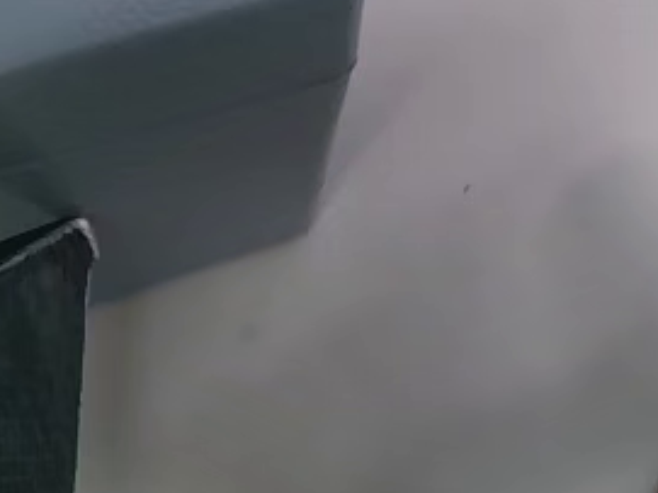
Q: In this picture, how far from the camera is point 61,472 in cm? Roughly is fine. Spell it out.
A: nine centimetres
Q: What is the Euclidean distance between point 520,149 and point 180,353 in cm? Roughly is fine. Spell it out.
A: seven centimetres
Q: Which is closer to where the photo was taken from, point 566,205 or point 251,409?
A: point 251,409
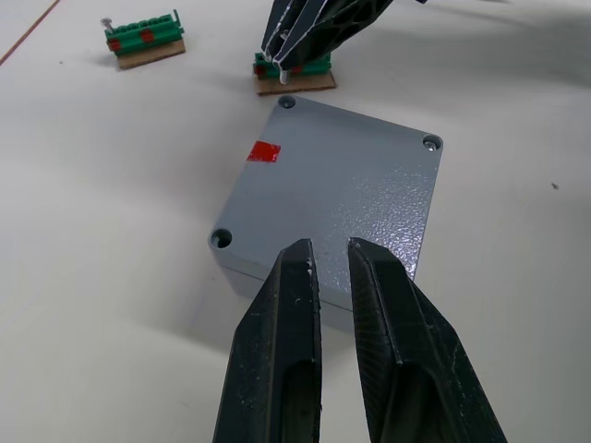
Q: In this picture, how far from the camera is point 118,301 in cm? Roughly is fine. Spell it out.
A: seventeen centimetres
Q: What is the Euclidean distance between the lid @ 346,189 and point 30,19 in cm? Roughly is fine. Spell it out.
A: twenty-nine centimetres
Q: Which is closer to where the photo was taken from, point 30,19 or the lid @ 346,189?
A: the lid @ 346,189
